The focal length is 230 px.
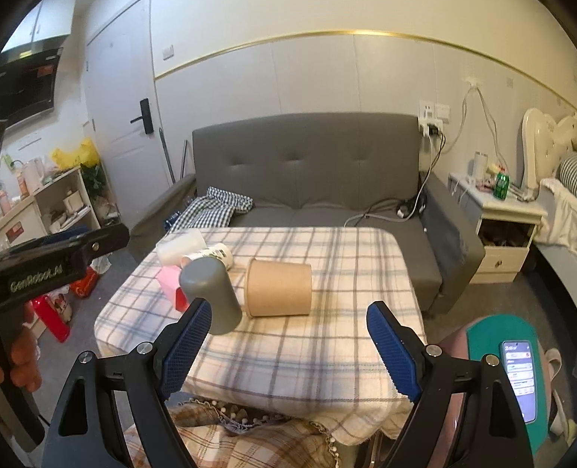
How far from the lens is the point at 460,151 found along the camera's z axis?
906 millimetres

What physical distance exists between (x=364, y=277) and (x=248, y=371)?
249mm

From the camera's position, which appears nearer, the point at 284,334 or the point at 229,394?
the point at 229,394

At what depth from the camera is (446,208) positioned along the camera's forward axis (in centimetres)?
69.4

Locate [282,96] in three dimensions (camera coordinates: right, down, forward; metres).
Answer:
(-0.032, -0.693, 1.008)

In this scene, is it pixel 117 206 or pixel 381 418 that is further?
pixel 117 206

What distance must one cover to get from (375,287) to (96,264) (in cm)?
182.4

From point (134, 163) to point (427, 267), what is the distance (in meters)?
1.945

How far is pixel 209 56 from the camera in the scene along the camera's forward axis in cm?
93.6

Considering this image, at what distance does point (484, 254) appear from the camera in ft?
1.658

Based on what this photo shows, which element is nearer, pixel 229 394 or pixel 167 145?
pixel 229 394

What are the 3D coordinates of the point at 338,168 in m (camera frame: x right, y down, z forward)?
(0.227, -0.299, 1.010)

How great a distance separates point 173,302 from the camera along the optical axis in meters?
0.322

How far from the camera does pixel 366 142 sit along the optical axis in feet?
3.043

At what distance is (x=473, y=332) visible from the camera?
272mm

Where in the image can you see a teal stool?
(502, 331)

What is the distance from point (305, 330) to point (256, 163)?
943 mm

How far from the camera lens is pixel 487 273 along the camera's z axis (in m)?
0.840
